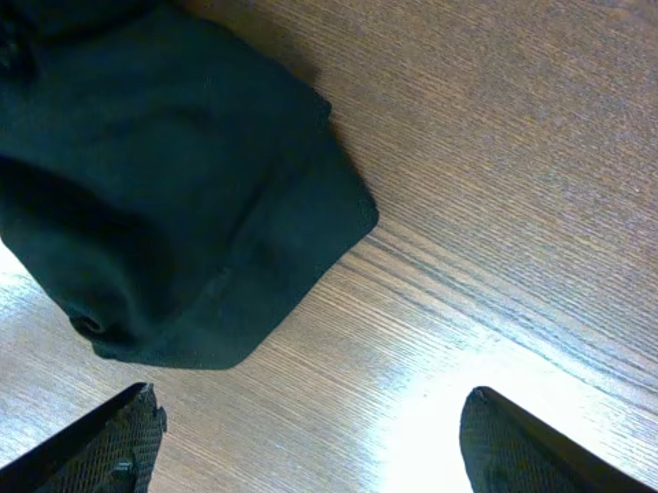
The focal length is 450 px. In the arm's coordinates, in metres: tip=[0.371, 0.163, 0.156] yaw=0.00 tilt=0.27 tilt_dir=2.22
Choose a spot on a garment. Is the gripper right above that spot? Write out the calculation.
Garment: at (144, 158)
Spot straight below the gripper: (360, 246)
Error right in the image ~ -0.113 m
Error up in the image ~ 0.049 m
Image right, in the arm's axes = (cos(yaw), sin(yaw)) = (cos(0.00), sin(0.00)) = (1.000, 0.000)
Image up, in the arm's axes = (-sin(yaw), cos(yaw)) = (0.000, 1.000)
Move = error right * image right + error up * image up = -0.113 * (1.000, 0.000) + 0.049 * (0.000, 1.000) = (-0.113, 0.049) m
Goal = tip + move = (0.371, 0.163) + (-0.113, 0.049) = (0.258, 0.212) m
Length of the move = sqrt((-0.113)**2 + 0.049**2) = 0.123 m
Lined up (within 0.02 m)? 0.123 >= 0.02, so no
